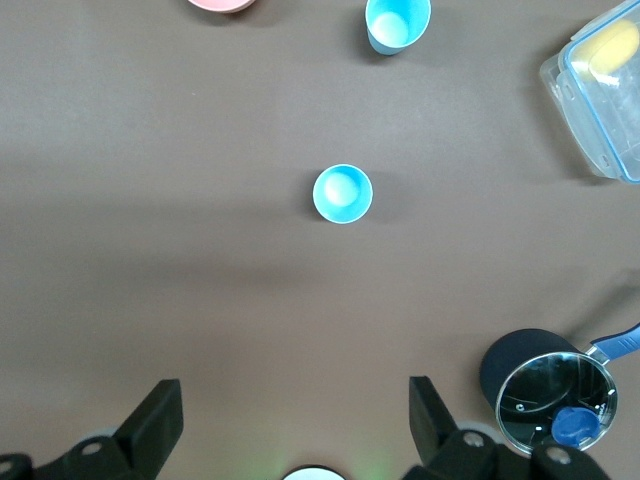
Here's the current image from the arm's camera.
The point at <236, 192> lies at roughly 0.589 metres from the camera.
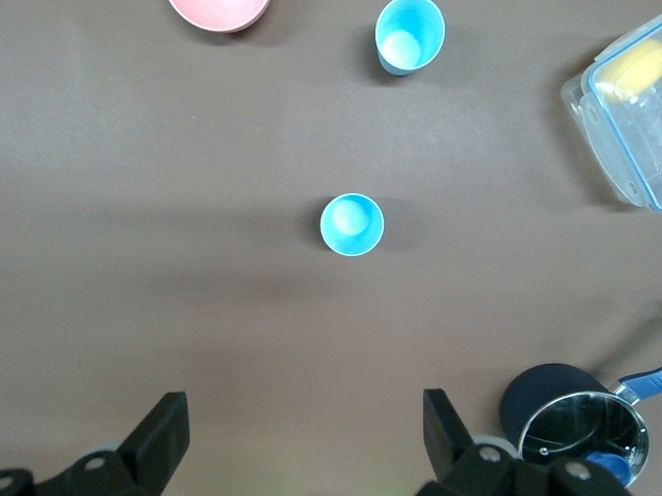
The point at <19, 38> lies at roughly 0.531 metres from the camera.
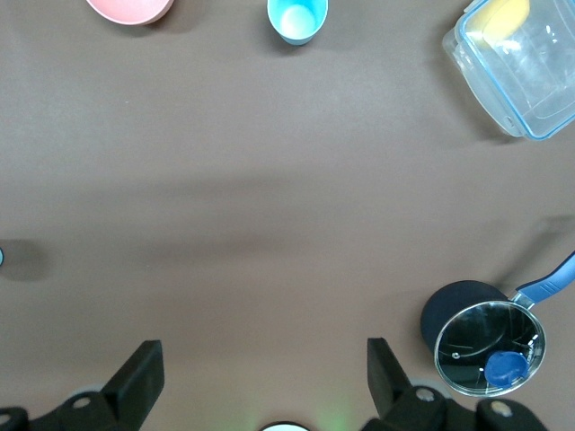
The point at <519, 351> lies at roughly 0.563 metres from the camera.
